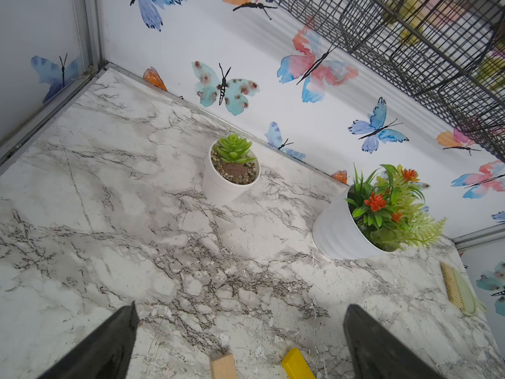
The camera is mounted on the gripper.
In this image, the depth of the yellow block near (295,365) is roughly 31.1 cm.
The gripper is lined up with the yellow block near (295,365) once it moves 8.6 cm right and 26.2 cm down.
